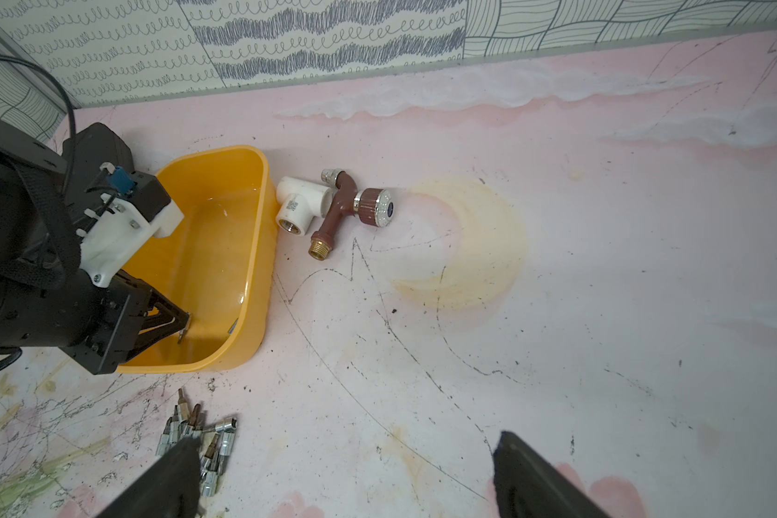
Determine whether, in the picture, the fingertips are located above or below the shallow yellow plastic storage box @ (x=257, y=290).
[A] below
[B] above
[A] below
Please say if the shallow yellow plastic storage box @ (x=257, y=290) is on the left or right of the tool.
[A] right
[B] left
[B] left
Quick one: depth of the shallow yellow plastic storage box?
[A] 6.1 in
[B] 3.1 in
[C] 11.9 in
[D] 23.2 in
[C] 11.9 in
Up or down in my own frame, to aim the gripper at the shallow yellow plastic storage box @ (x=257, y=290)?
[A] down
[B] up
[A] down
